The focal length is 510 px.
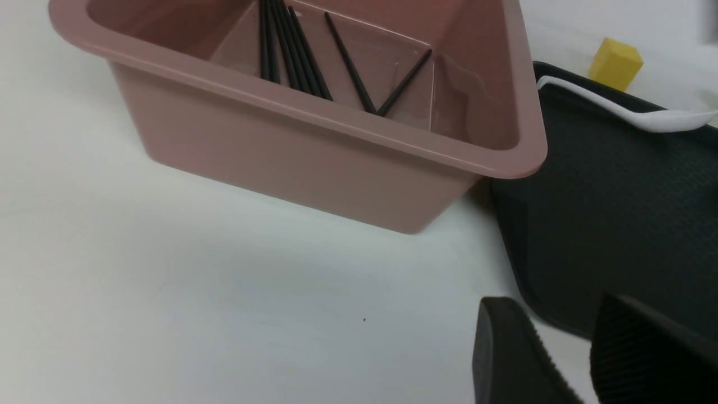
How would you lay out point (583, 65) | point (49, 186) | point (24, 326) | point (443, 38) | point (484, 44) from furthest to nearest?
1. point (583, 65)
2. point (443, 38)
3. point (484, 44)
4. point (49, 186)
5. point (24, 326)

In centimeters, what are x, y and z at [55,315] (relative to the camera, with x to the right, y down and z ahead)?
(-12.7, 4.4, 21.2)

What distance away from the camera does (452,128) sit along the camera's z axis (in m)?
0.337

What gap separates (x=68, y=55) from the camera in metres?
0.323

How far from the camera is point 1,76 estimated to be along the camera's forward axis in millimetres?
294

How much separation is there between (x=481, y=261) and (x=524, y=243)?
0.030 meters

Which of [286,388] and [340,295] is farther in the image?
[340,295]

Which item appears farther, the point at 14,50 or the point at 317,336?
the point at 14,50

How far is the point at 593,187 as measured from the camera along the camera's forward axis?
37.6 centimetres

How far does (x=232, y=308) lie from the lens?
0.235m

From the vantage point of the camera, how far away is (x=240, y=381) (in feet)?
0.701

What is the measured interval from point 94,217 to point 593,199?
319 millimetres

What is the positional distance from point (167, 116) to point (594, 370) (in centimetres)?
20.6

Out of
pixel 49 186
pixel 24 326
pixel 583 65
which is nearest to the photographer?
pixel 24 326

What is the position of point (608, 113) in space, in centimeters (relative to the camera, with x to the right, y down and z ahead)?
(22.3, -8.6, 45.9)

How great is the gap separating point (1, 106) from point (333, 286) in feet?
0.681

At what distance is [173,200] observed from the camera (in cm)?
26.8

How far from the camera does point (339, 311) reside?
25.0 cm

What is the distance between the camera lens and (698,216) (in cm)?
38.7

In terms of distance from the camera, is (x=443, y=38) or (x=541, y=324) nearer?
(x=541, y=324)

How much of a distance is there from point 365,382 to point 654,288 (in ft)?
0.673

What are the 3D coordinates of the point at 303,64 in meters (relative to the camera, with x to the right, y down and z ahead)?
(-0.043, -0.108, 0.382)

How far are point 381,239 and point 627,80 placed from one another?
35.5 cm
